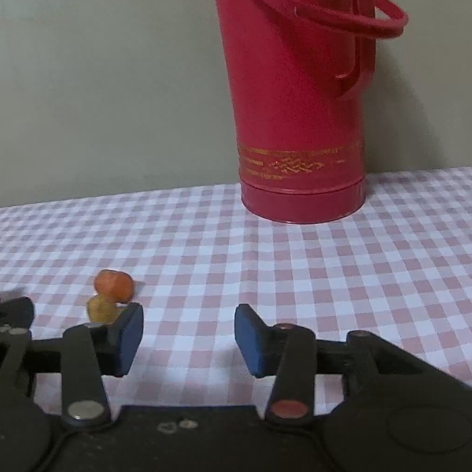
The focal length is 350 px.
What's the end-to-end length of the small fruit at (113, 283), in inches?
roughly 1.4 inches
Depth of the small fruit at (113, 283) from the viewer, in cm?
roughly 28.0 centimetres
